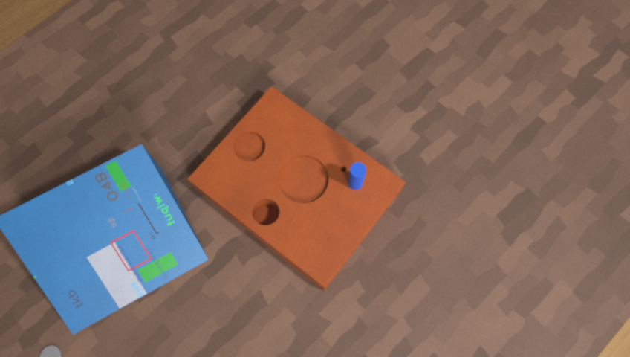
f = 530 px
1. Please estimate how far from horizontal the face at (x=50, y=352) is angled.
0°
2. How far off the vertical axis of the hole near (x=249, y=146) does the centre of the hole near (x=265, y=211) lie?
7.6 centimeters
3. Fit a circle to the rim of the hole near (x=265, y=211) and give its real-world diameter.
2.9 centimeters
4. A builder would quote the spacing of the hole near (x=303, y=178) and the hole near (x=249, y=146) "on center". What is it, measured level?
6.9 centimeters
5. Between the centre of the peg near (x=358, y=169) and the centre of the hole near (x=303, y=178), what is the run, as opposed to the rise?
5.5 centimeters
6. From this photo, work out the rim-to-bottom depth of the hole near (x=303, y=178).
0.5 centimeters
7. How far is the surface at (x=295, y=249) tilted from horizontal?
0°
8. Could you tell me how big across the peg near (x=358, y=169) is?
1.6 centimeters
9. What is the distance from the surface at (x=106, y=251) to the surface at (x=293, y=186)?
20.0 centimeters
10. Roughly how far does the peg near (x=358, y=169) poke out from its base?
4.1 centimeters
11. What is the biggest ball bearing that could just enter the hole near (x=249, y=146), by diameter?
3.4 centimeters
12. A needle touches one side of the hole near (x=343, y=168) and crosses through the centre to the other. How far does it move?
0.7 centimeters
